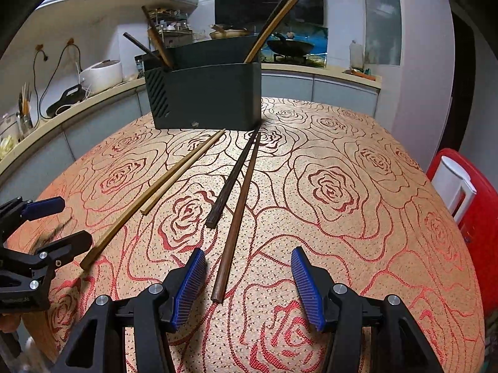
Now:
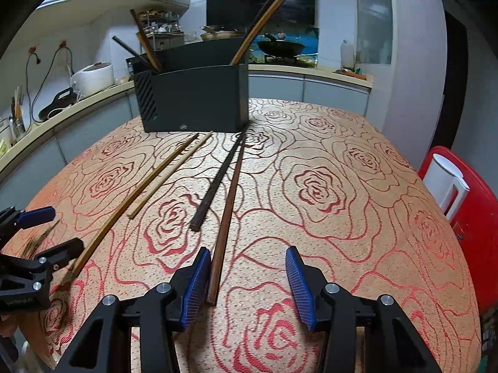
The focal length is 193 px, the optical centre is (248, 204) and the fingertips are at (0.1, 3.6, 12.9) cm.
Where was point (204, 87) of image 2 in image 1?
[217, 85]
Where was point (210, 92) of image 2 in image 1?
[223, 90]
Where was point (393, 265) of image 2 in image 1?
[405, 264]
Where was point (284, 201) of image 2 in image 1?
[299, 200]
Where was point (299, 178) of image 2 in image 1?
[313, 177]
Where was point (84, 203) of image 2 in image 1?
[95, 198]
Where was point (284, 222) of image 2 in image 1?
[299, 220]
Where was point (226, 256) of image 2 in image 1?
[242, 253]
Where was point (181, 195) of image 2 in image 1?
[196, 192]
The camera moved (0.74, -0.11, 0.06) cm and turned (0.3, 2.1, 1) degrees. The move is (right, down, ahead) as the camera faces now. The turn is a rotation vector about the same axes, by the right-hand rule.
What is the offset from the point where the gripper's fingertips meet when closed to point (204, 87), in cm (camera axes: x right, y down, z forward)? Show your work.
Same point in image 1: (217, 85)
Lens distortion: too large to triangulate
Depth ≈ 25.1 cm
Right of the camera ≈ -6.7 cm
Down from the camera ≈ -18.0 cm
From the fingertips = (right, down, depth) - fingertips = (-6.7, -18.0, 25.1) - (0.1, 3.6, 12.9) = (-6.8, -21.6, 12.2) cm
Between the fingers? no
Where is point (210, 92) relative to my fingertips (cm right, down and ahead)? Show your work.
Same point in image 1: (223, 90)
Lens distortion: too large to triangulate
Depth ≈ 25.6 cm
Right of the camera ≈ -5.7 cm
Down from the camera ≈ -17.3 cm
From the fingertips = (right, down, depth) - fingertips = (-5.7, -17.3, 25.6) - (0.1, 3.6, 12.9) = (-5.8, -20.9, 12.7) cm
Between the fingers? no
